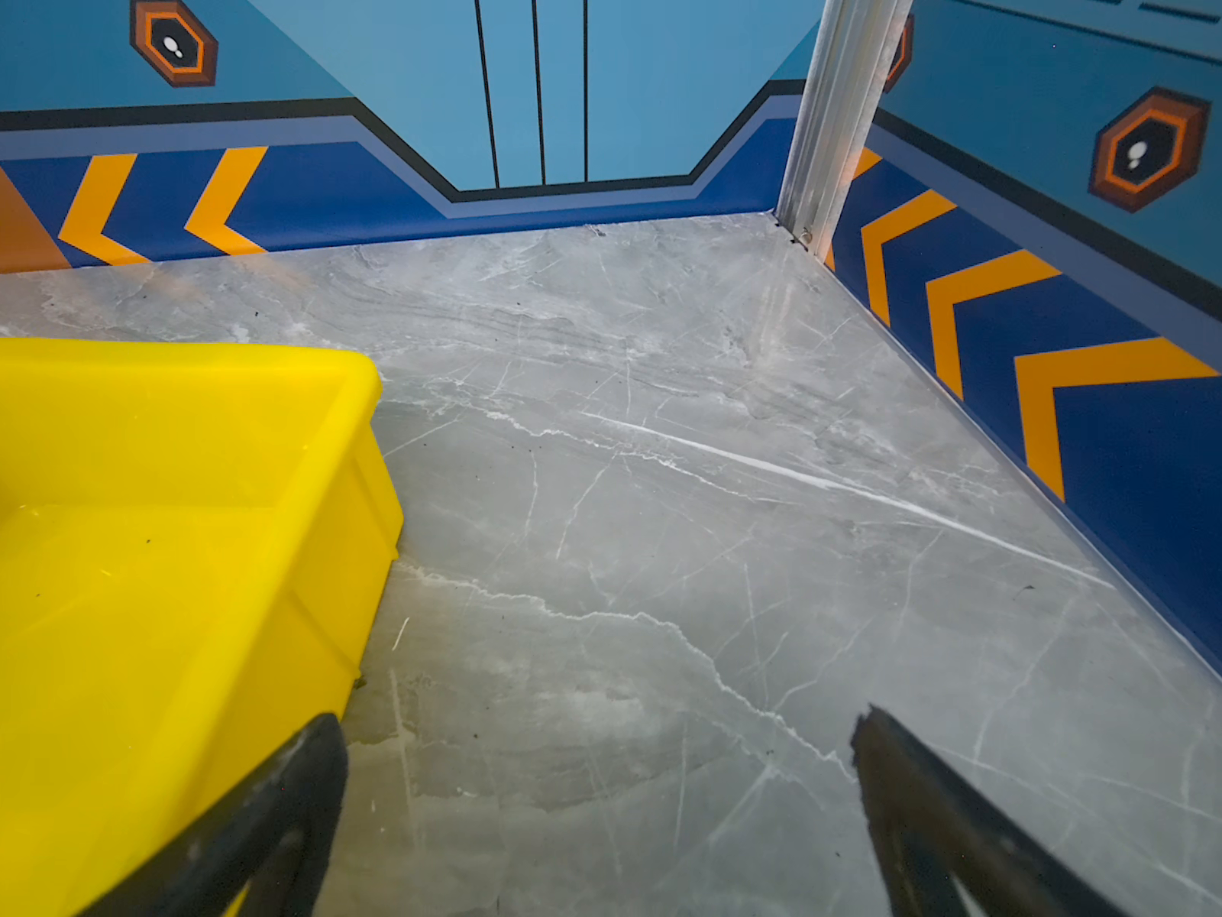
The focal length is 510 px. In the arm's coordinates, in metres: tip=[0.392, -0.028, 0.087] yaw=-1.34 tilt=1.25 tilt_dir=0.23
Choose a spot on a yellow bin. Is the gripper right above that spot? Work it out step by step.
Yellow bin: at (145, 517)
Going straight down, the gripper lands at: (602, 836)
Gap right in the picture ≈ -0.186 m
Gap up in the picture ≈ 0.096 m
Picture right, in the arm's axes = (cos(yaw), sin(yaw)) = (cos(-1.34), sin(-1.34)) = (0.229, -0.973)
Picture up, in the arm's axes = (-sin(yaw), cos(yaw)) = (0.973, 0.229)
Move = gap right × picture right + gap up × picture up = -0.186 × (0.229, -0.973) + 0.096 × (0.973, 0.229) = (0.051, 0.203) m
Goal = tip + move = (0.392, -0.028) + (0.051, 0.203) = (0.443, 0.175) m
Length of the move = √(0.051² + 0.203²) = 0.209 m
Lined up (within 0.02 m)? 0.209 ≥ 0.02, so no
